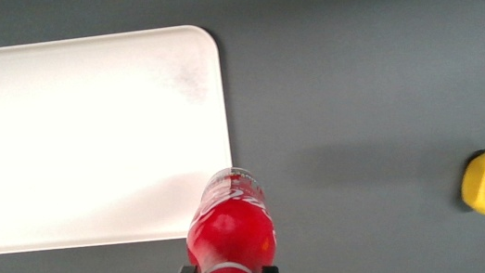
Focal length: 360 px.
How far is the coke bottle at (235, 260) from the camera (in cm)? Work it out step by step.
True size ≈ 4.0 cm
Edges: (190, 260), (273, 260)
Apparent size = 273 - 190 = 83 px
Distance from the camera = focal length · true size / apparent size = 360 · 4.0 / 83 = 17.3 cm
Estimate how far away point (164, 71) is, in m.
0.430
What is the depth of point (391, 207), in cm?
47.5
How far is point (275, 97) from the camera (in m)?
0.438
